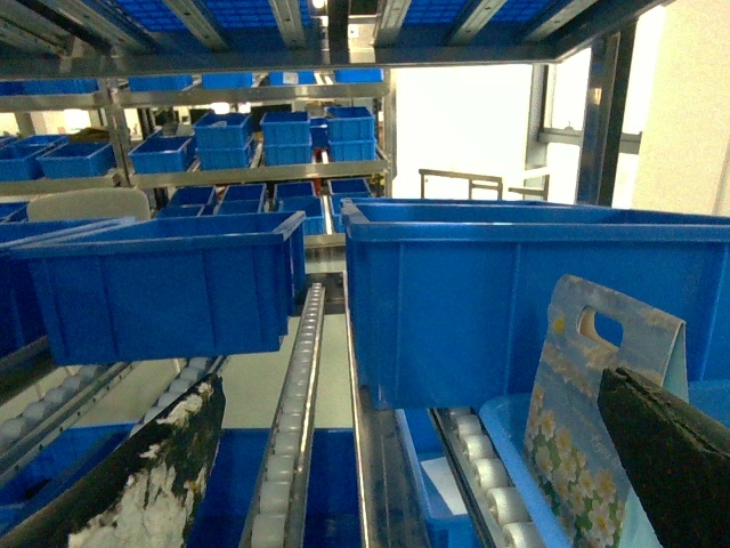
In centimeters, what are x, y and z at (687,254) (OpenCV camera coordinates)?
(28.5, -2.7, 41.4)

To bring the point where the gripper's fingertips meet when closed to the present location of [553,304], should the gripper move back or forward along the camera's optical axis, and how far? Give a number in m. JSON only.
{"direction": "forward", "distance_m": 0.235}

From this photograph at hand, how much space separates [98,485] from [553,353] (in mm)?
313

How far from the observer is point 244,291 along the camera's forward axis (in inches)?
24.86

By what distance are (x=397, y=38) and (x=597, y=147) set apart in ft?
1.392

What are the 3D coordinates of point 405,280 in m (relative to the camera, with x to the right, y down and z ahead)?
(0.027, -0.003, 0.389)

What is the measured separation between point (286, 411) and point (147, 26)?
0.732 metres

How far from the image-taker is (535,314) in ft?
1.329

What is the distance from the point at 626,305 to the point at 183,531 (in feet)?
0.838

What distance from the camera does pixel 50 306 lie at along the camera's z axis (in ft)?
1.981

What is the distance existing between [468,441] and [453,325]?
4.06 inches

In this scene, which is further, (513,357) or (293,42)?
(293,42)

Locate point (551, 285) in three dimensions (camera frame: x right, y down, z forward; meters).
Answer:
(0.155, 0.002, 0.399)

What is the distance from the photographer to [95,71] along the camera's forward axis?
839 mm

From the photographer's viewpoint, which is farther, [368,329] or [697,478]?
[368,329]

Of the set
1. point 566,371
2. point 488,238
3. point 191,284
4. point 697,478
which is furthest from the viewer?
point 191,284

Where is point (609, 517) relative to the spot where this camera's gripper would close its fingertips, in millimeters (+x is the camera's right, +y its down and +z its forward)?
(120, 105, 147)

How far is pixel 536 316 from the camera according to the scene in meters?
0.406

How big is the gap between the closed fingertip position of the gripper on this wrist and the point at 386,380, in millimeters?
323

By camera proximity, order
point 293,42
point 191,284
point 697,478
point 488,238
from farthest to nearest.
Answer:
point 293,42 → point 191,284 → point 488,238 → point 697,478

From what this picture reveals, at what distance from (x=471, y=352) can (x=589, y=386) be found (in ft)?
0.449

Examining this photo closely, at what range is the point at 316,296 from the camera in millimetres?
945

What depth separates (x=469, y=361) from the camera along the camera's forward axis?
41.4 centimetres

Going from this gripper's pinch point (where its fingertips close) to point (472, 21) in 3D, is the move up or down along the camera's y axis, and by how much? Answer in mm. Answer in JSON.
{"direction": "up", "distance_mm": 467}

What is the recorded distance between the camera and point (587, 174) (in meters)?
0.888

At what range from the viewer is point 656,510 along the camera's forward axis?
85 millimetres

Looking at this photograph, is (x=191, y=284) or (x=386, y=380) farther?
(x=191, y=284)
